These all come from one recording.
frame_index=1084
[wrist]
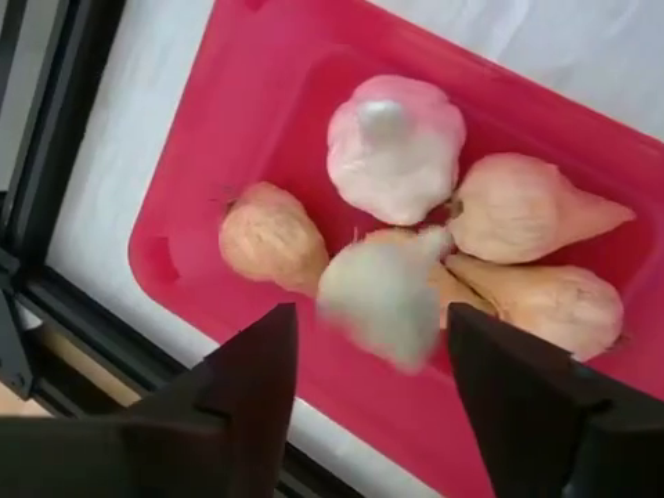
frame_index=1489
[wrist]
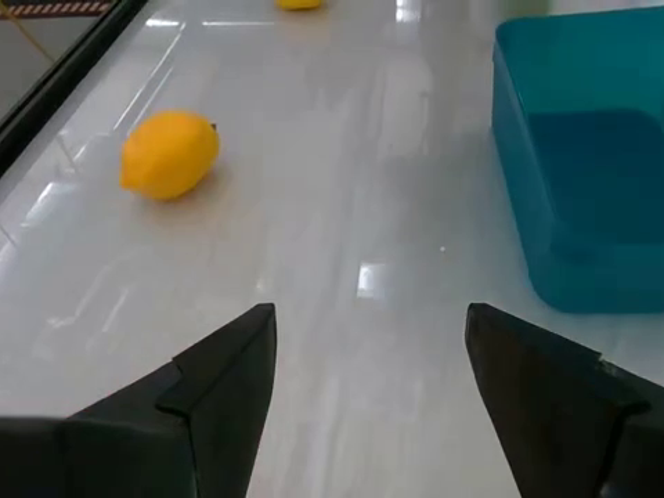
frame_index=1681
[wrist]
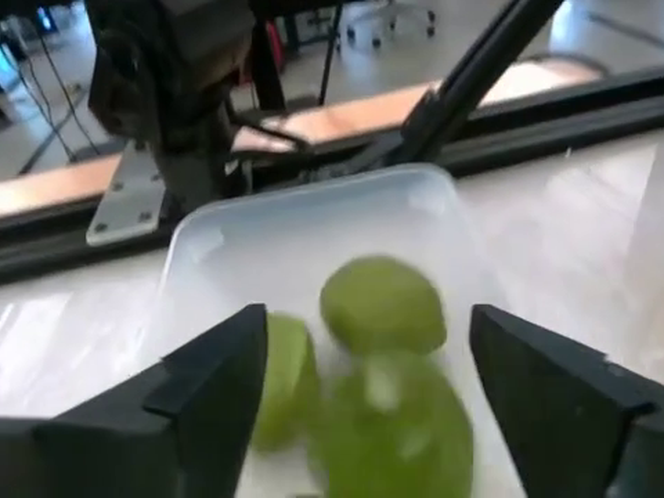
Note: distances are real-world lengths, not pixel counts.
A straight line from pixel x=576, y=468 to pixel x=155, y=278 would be 28.1cm long.
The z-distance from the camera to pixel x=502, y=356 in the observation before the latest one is 8.9cm.
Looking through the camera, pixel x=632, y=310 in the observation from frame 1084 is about 18.2cm away.
